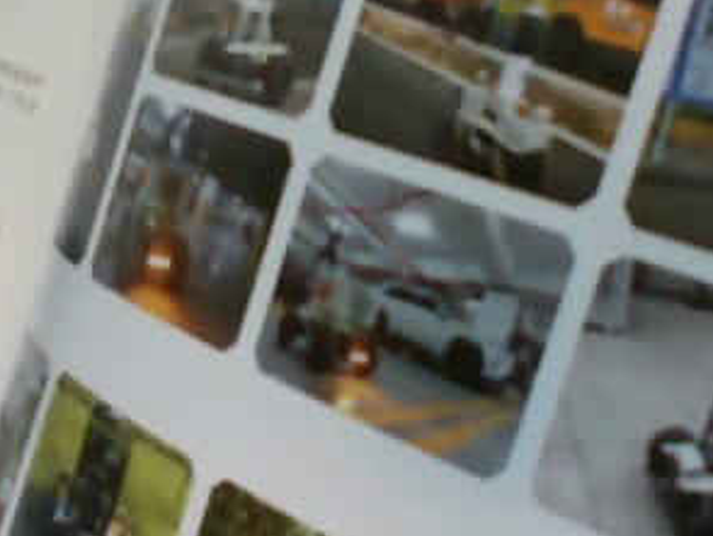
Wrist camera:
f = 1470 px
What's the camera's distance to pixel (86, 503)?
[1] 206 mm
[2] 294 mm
1
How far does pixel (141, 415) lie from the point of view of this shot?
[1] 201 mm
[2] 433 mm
1
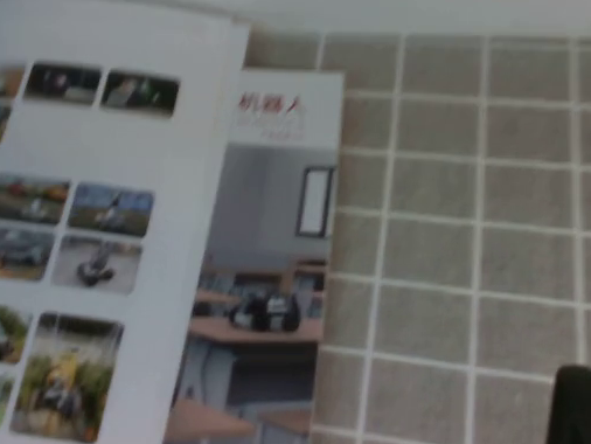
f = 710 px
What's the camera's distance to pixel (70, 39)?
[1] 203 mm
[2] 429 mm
2
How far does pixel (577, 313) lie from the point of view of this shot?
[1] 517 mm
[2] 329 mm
2
